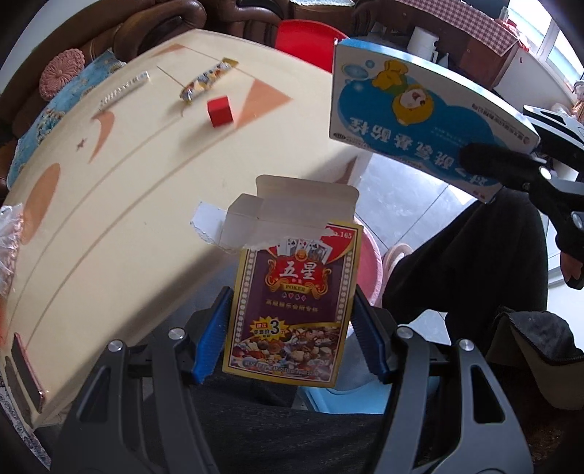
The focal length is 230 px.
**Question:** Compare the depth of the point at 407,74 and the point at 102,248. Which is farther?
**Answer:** The point at 102,248 is the farther one.

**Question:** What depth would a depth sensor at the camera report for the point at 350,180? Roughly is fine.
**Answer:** 16 in from the camera.

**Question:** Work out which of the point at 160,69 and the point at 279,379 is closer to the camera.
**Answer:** Going with the point at 279,379.

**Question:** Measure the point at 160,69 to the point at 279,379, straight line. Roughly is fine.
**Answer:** I get 24 in.

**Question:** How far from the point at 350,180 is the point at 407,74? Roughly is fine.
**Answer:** I get 13 in.

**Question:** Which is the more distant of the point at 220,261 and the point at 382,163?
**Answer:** The point at 382,163 lies farther out.

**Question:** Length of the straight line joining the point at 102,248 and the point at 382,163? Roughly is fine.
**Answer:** About 35 in.

